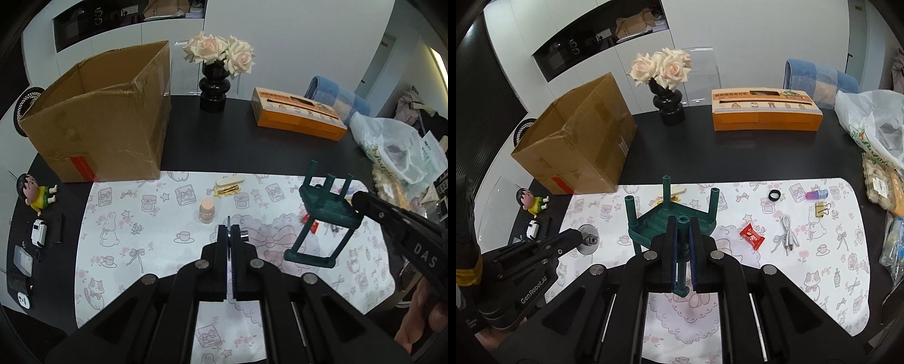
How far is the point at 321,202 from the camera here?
0.424 ft

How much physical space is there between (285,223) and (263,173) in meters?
0.120

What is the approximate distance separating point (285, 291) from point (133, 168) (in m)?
0.297

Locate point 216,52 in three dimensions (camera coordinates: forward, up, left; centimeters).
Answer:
(29.4, 29.2, 3.0)

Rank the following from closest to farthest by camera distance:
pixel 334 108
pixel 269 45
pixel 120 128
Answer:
pixel 120 128
pixel 334 108
pixel 269 45

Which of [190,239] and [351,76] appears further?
[351,76]

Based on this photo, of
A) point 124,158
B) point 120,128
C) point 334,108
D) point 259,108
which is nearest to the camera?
point 120,128

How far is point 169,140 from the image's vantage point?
0.370 m

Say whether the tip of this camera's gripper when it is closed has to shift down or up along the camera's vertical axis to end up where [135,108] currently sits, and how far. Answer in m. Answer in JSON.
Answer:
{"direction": "up", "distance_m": 0.132}

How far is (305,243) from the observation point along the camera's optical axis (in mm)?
300

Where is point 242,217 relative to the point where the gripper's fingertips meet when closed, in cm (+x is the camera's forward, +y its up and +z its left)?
(17.6, -2.3, -2.3)

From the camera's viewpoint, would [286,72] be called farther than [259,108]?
Yes

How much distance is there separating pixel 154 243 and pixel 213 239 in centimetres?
9.9

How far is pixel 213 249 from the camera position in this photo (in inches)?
3.87

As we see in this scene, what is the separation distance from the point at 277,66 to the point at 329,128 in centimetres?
88.5

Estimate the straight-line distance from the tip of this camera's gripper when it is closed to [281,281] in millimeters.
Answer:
69

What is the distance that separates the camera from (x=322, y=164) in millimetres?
428

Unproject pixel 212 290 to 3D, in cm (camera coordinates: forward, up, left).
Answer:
(6.7, -4.7, 0.8)

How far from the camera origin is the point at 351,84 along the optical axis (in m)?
1.107

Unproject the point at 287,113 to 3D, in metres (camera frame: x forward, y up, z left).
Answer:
(0.418, 0.195, -0.155)

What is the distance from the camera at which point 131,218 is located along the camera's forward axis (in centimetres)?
26.3

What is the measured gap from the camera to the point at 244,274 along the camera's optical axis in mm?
77

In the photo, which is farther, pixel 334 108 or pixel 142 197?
pixel 334 108

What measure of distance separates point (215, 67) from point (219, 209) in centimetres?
32.5

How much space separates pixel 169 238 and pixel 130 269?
0.088 meters

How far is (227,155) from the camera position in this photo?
1.235 ft

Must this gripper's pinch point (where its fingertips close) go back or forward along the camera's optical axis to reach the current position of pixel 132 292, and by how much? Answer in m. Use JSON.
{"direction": "back", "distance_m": 0.076}
